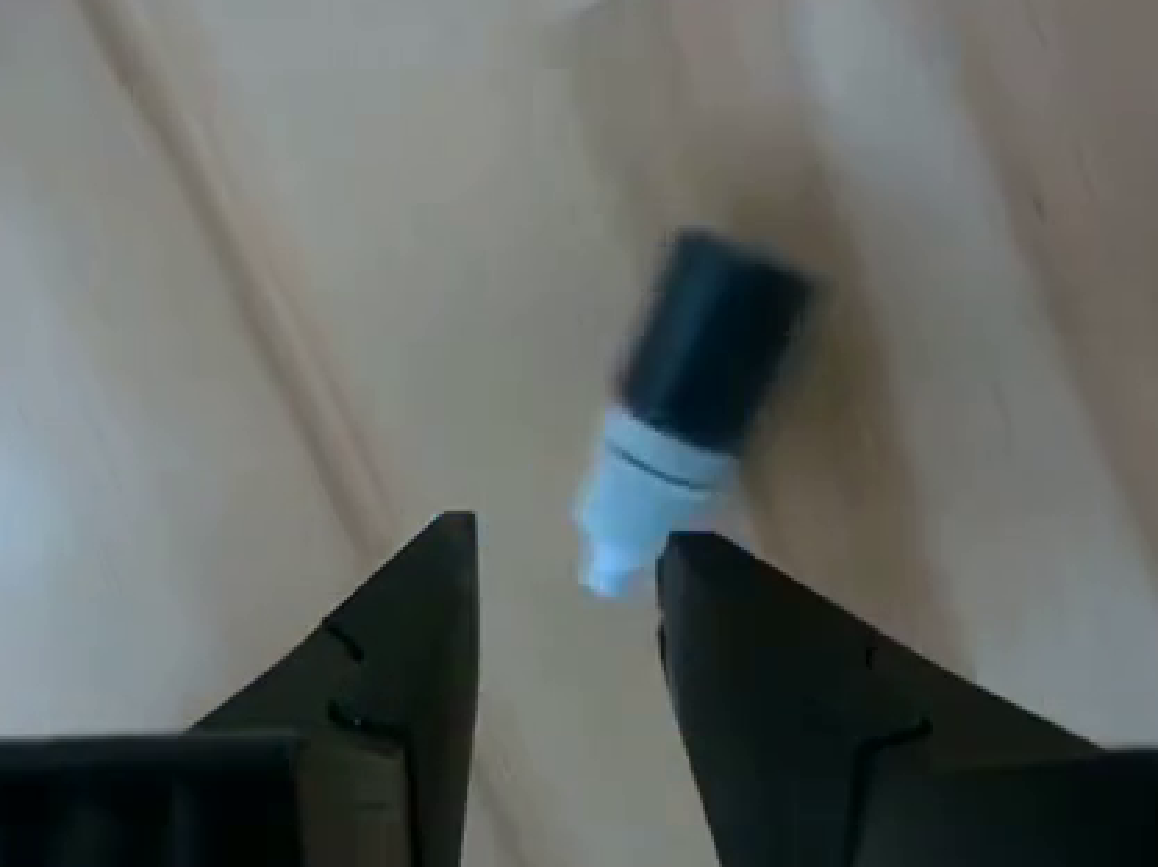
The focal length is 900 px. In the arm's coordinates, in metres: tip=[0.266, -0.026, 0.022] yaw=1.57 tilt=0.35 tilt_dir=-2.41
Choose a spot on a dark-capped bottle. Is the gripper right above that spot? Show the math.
Dark-capped bottle: pixel (692, 407)
Where the gripper would land: (591, 537)
Error right in the image ≈ 0.013 m
Error up in the image ≈ 0.018 m
Image right, in the arm's axes = (cos(yaw), sin(yaw)) = (cos(1.57), sin(1.57)) = (0.001, 1.000)
Image up, in the arm's axes = (-sin(yaw), cos(yaw)) = (-1.000, 0.001)
Move = error right · image right + error up · image up = 0.013 · (0.001, 1.000) + 0.018 · (-1.000, 0.001) = (-0.018, 0.013) m
Target = tip + move = (0.266, -0.026) + (-0.018, 0.013) = (0.248, -0.013) m
Distance to move = √((-0.018)² + 0.013²) = 0.022 m
Lined up (within 0.02 m)? 0.022 ≥ 0.02, so no
